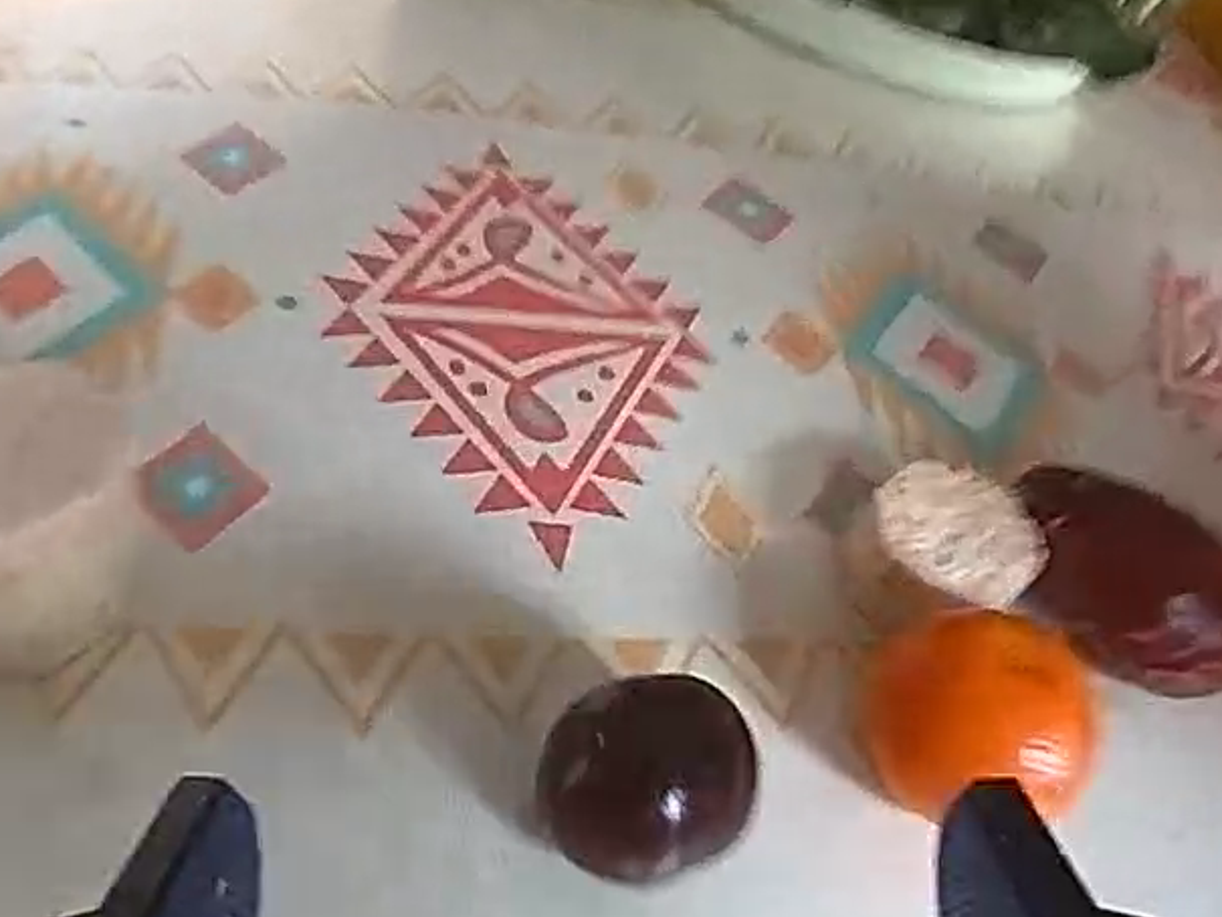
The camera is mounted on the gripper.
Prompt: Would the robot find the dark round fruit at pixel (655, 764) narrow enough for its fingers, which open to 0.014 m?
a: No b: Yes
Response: a

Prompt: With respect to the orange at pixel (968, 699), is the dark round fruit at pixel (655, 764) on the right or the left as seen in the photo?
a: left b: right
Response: a

